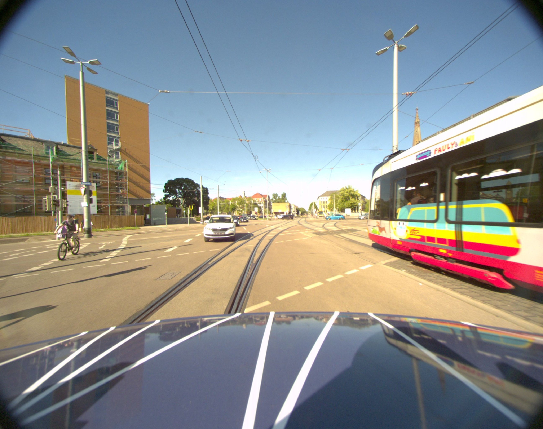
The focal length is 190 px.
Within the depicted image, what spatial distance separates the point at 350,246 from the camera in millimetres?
9349

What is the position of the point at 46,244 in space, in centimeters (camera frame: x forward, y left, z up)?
(1262, 1497, -186)

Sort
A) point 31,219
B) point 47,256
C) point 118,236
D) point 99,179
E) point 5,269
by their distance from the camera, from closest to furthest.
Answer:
point 5,269, point 47,256, point 118,236, point 31,219, point 99,179

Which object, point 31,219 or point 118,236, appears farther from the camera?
point 31,219

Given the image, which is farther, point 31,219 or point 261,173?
point 31,219

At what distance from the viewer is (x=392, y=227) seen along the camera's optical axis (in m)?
5.85

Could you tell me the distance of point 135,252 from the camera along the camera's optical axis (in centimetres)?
949

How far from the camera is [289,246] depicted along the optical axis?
9.85 meters

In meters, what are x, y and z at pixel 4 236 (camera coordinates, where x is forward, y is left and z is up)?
(19.56, 27.45, -2.04)

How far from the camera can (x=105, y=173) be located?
32477 millimetres

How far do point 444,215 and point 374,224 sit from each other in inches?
128

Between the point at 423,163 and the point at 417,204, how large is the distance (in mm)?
1286

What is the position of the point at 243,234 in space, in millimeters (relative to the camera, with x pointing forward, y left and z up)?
(16941, 2619, -1540)

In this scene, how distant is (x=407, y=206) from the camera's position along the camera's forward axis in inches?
212

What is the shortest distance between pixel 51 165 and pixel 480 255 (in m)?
45.5

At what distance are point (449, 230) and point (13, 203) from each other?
44.0 meters

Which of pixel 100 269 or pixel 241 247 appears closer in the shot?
pixel 100 269

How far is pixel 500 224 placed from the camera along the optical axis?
3141 mm

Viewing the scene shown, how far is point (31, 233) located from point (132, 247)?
21.2 m

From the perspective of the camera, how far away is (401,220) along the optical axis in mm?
5259

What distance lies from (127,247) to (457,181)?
14265 millimetres

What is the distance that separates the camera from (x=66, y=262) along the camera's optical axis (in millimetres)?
7840

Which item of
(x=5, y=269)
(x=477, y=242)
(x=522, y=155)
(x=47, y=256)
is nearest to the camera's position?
(x=522, y=155)
